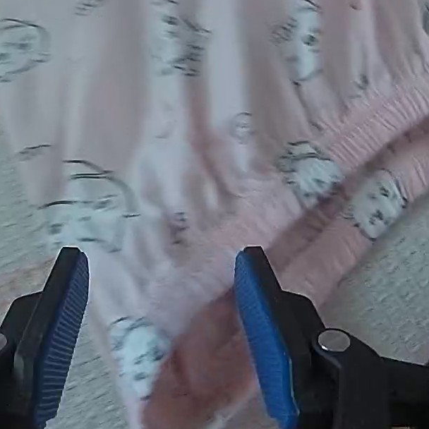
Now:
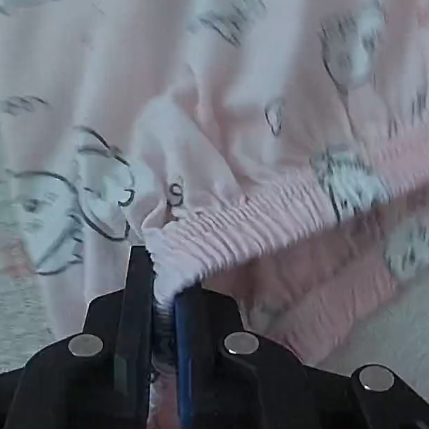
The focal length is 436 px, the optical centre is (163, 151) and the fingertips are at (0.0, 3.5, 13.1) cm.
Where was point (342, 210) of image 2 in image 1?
[307, 201]
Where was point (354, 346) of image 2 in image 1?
[341, 302]
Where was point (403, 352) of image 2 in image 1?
[391, 300]
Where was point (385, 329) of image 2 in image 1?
[367, 282]
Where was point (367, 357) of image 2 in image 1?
[356, 313]
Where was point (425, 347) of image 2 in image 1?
[412, 292]
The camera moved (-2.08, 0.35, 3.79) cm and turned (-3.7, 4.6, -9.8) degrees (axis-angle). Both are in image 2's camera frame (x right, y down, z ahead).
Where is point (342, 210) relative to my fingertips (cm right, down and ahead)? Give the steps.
Same point in image 1: (307, 201)
Lens distortion: too large to triangulate
Estimated depth ~ 11.8 cm
Right of the camera ~ 5.2 cm
Down from the camera ~ 1.7 cm
Offset = (right, down, depth) - fingertips = (5.2, 1.7, 11.8) - (0.0, 3.5, 13.1) = (5.2, -1.8, -1.3) cm
If I closed now, would that point be between the fingertips? no
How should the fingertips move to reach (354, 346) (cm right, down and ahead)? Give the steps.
Same point in image 1: (341, 302)
Lens distortion: too large to triangulate
Estimated depth ~ 15.4 cm
Right of the camera ~ 7.8 cm
Down from the camera ~ 8.0 cm
Offset = (right, down, depth) - fingertips = (7.8, 8.0, 15.4) - (0.0, 3.5, 13.1) = (7.8, 4.5, 2.3) cm
If I closed now, would that point be between the fingertips? no
